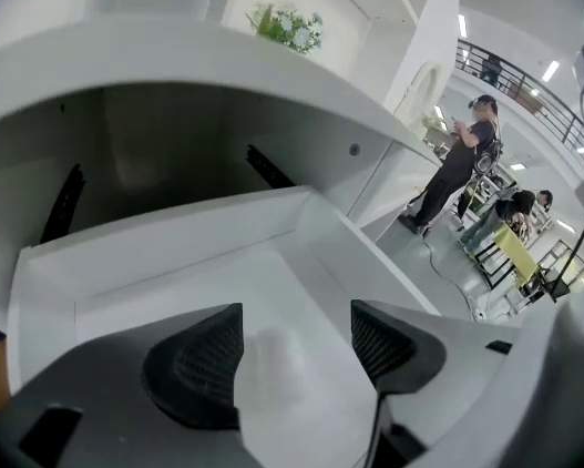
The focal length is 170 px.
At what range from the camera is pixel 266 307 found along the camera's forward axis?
179mm

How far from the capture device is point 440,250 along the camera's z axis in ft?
4.803

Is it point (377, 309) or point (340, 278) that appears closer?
point (377, 309)

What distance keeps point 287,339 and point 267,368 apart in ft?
0.116

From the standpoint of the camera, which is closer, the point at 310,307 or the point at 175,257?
the point at 175,257

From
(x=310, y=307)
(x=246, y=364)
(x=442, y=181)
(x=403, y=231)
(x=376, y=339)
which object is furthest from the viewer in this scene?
(x=403, y=231)

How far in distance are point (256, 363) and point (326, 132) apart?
0.912ft

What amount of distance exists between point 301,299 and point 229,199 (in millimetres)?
142

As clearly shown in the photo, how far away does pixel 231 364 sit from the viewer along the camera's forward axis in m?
0.082

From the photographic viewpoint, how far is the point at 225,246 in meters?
0.198

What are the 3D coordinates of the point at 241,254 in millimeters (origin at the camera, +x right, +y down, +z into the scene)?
(-66, 27, 214)

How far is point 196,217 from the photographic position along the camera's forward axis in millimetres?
146

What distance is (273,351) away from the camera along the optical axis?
0.152 metres

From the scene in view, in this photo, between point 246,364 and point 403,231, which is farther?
point 403,231

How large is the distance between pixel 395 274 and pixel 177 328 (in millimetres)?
188

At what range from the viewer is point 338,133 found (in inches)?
7.25

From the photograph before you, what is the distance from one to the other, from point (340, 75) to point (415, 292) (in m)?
0.943

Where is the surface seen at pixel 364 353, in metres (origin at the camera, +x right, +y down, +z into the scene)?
(0.036, 0.062, 0.072)

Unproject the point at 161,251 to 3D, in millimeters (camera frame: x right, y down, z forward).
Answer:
(-128, 18, 142)

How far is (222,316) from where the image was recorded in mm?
80

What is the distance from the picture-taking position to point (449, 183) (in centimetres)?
111.4

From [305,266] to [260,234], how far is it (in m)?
0.074

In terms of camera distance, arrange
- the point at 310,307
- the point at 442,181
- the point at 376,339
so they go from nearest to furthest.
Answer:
the point at 376,339, the point at 310,307, the point at 442,181
